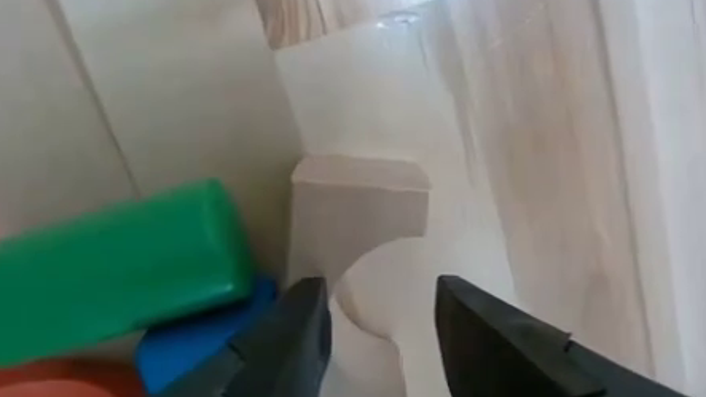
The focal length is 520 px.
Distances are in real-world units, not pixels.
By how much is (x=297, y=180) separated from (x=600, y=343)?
0.10m

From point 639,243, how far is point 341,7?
10.1 cm

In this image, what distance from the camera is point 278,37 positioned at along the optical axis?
0.407 ft

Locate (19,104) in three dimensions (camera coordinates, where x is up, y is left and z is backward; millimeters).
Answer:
(23, 82, -123)

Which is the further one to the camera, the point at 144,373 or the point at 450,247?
the point at 450,247

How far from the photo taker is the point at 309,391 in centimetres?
8.7

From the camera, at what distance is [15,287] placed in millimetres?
109

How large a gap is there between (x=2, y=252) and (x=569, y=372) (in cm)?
11.7

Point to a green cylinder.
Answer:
(96, 276)

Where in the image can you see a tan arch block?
(359, 247)

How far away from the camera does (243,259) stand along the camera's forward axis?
11.9 cm

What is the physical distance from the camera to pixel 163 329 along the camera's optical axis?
114 mm

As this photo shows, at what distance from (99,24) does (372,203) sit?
78 mm

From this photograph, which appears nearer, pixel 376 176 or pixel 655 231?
pixel 376 176

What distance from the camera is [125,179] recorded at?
5.09 inches

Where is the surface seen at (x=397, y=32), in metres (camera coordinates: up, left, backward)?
(0.040, -0.011, -0.126)

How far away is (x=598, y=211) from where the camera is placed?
14.0cm

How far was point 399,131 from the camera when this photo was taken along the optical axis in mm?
131
